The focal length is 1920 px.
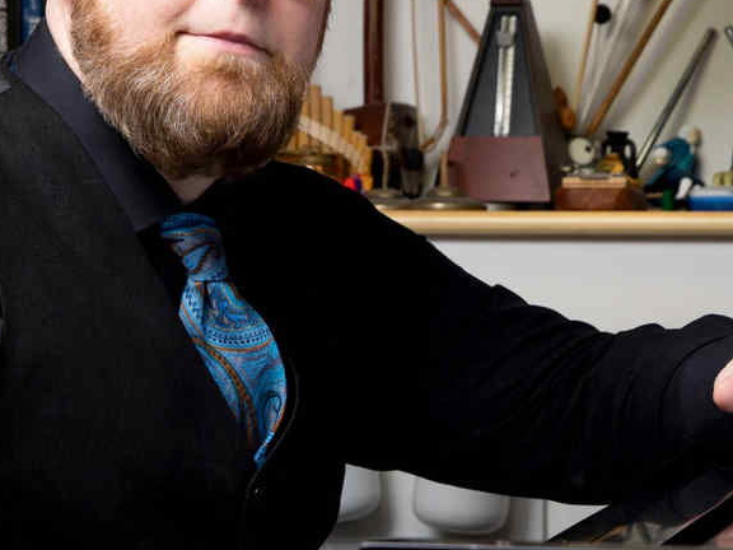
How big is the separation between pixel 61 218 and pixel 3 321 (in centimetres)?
9

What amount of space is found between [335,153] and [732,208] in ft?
1.60

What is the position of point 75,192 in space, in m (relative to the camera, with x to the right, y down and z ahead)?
(-0.20, -0.06, 1.29)

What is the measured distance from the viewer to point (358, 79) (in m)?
2.68

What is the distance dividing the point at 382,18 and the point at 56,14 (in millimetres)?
1272

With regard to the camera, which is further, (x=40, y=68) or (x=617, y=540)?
(x=40, y=68)

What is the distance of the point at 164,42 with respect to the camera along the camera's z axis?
52.1 inches

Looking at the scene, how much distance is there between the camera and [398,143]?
253 centimetres

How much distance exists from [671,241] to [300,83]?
3.25 feet

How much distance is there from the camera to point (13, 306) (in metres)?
1.22

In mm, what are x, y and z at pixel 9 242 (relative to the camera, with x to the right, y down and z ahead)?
(-231, -21, 1237)

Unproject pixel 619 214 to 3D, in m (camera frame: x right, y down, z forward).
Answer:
(0.30, -0.07, 2.27)

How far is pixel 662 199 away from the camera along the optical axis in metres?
2.49

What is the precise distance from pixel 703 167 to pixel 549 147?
0.33m

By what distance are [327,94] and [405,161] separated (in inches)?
6.8

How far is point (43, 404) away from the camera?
4.01ft

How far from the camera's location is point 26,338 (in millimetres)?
1221

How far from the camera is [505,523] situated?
93.9 inches

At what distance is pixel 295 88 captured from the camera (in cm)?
138
